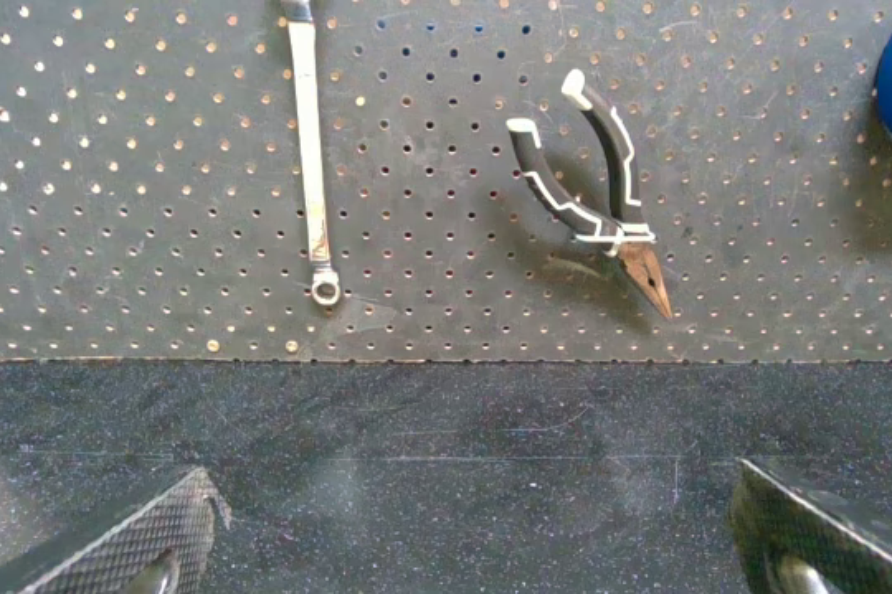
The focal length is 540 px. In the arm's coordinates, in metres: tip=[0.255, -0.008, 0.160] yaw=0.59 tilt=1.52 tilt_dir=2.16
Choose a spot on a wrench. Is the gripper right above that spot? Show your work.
Wrench: at (324, 266)
Going straight down, the gripper lands: below the picture
Error right in the picture: about -0.095 m
Error up in the picture: about 0.231 m
Picture right, in the arm's axes = (cos(yaw), sin(yaw)) = (cos(0.59), sin(0.59)) = (0.831, 0.556)
Picture up, in the arm's axes = (-sin(yaw), cos(yaw)) = (-0.556, 0.831)
Move = error right * picture right + error up * picture up = -0.095 * (0.831, 0.556) + 0.231 * (-0.556, 0.831) = (-0.207, 0.139) m
Goal = tip + move = (0.255, -0.008) + (-0.207, 0.139) = (0.048, 0.131) m
Distance to move = sqrt((-0.207)^2 + 0.139^2) = 0.249 m
Lined up (within 0.02 m)? 0.249 >= 0.02, so no
